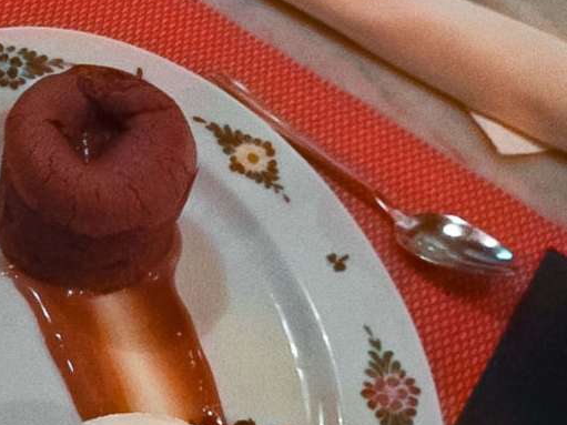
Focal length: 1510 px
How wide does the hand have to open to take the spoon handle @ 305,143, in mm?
6 millimetres
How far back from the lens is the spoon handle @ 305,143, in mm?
596 millimetres
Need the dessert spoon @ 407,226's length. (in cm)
13.5 centimetres
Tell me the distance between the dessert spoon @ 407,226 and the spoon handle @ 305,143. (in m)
0.053 metres
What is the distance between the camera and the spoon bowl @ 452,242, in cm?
57.4 centimetres
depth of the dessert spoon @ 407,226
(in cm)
57.8 centimetres
